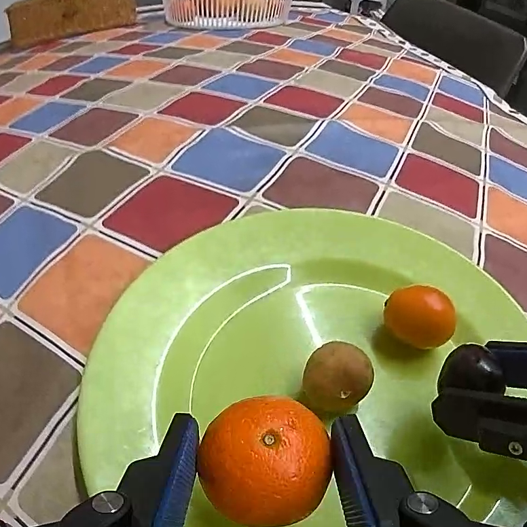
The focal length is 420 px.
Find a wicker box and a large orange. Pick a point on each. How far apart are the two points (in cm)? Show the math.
Wicker box: pixel (97, 5), depth ~ 57.8 cm
Large orange: pixel (263, 453), depth ~ 10.5 cm
Gap across the image ~ 70.3 cm
Depth gap = 57.8 - 10.5 = 47.3 cm
Straight-line distance = sqrt(gap across the image**2 + depth gap**2) = sqrt(70.3**2 + 47.3**2) = 84.7 cm
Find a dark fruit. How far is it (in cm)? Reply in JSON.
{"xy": [470, 367], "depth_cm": 14.0}
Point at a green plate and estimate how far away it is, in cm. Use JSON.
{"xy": [225, 321], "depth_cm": 19.6}
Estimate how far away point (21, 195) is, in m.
0.268
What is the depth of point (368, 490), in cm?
8.8
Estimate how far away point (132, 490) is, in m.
0.085
